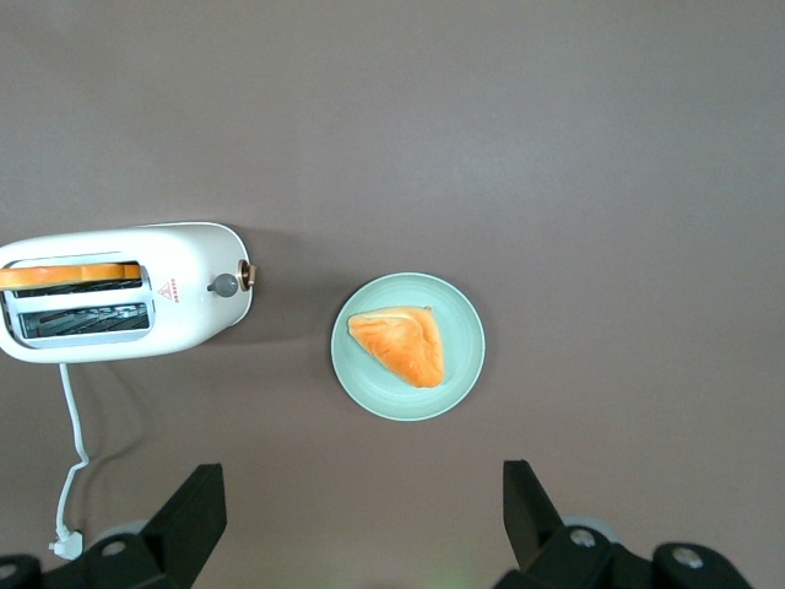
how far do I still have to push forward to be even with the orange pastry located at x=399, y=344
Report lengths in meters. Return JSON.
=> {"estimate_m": 0.434}
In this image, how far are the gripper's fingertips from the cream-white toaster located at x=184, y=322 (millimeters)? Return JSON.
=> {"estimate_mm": 372}
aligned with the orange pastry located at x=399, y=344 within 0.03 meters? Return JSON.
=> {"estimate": false}
